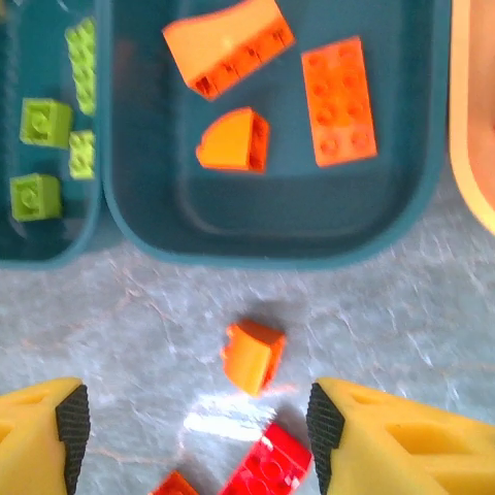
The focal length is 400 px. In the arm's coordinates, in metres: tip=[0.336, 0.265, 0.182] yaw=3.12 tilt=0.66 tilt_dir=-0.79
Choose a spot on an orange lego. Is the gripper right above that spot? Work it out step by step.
Orange lego: pixel (334, 69)
Going straight down, the gripper lands at: (331, 301)
Offset right in the image ≈ 0.004 m
Offset up in the image ≈ 0.130 m
Image right, in the arm's axes = (cos(yaw), sin(yaw)) = (cos(3.12), sin(3.12)) = (-1.000, 0.022)
Image up, in the arm's axes = (-sin(yaw), cos(yaw)) = (-0.022, -1.000)
Move = offset right × image right + offset up × image up = 0.004 × (-1.000, 0.022) + 0.130 × (-0.022, -1.000) = (-0.007, -0.130) m
Target = tip + move = (0.336, 0.265) + (-0.007, -0.130) = (0.329, 0.135) m
Length of the move = √((-0.007)² + (-0.130)²) = 0.130 m
Lined up (within 0.02 m)? 0.130 ≥ 0.02, so no
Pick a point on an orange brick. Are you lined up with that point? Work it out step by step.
Orange brick: pixel (252, 353)
Going straight down, the gripper lands at: (331, 301)
Offset right in the image ≈ -0.037 m
Offset up in the image ≈ -0.029 m
Image right, in the arm's axes = (cos(yaw), sin(yaw)) = (cos(3.12), sin(3.12)) = (-1.000, 0.022)
Image up, in the arm's axes = (-sin(yaw), cos(yaw)) = (-0.022, -1.000)
Move = offset right × image right + offset up × image up = -0.037 × (-1.000, 0.022) + (-0.029) × (-0.022, -1.000) = (0.038, 0.028) m
Target = tip + move = (0.336, 0.265) + (0.038, 0.028) = (0.374, 0.293) m
Length of the move = √(0.038² + 0.028²) = 0.047 m
Lined up (within 0.02 m)? 0.047 ≥ 0.02, so no
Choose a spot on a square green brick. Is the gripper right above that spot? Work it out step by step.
Square green brick: pixel (37, 191)
Going straight down, the gripper lands at: (331, 301)
Offset right in the image ≈ -0.215 m
Offset up in the image ≈ 0.073 m
Image right, in the arm's axes = (cos(yaw), sin(yaw)) = (cos(3.12), sin(3.12)) = (-1.000, 0.022)
Image up, in the arm's axes = (-sin(yaw), cos(yaw)) = (-0.022, -1.000)
Move = offset right × image right + offset up × image up = -0.215 × (-1.000, 0.022) + 0.073 × (-0.022, -1.000) = (0.213, -0.078) m
Target = tip + move = (0.336, 0.265) + (0.213, -0.078) = (0.549, 0.187) m
Length of the move = √(0.213² + (-0.078)²) = 0.227 m
Lined up (within 0.02 m)? 0.227 ≥ 0.02, so no
